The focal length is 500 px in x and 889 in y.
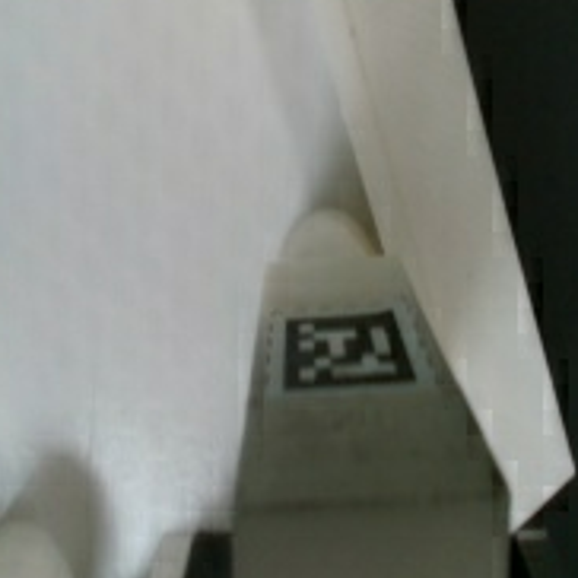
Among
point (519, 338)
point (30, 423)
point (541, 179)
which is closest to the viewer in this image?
point (519, 338)

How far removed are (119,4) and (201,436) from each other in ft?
0.241

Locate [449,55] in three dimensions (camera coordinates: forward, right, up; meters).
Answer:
(0.109, 0.035, 0.029)

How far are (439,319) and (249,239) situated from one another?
2.23 inches

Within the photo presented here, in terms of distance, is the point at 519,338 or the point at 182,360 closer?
the point at 519,338

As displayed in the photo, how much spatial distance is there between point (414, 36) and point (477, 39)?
35 mm

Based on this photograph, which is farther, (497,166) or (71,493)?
(71,493)

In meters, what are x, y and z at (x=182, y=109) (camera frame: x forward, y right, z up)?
(0.143, -0.030, 0.028)

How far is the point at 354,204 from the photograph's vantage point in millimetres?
142

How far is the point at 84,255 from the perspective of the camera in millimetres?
152

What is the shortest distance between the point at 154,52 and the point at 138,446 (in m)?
0.067

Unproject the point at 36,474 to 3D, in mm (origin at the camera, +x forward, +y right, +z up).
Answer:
(164, -80, -33)

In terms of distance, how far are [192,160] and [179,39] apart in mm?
19

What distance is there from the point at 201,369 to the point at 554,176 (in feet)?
0.351

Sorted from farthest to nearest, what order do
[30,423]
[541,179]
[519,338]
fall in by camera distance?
[30,423], [541,179], [519,338]

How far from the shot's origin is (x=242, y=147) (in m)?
0.143

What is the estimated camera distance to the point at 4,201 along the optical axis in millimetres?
151

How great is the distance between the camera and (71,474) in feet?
0.534

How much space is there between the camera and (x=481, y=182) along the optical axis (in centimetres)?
11.2

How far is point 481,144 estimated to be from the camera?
0.363ft

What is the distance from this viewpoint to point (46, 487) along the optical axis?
0.164 meters

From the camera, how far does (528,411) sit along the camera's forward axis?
4.69 inches
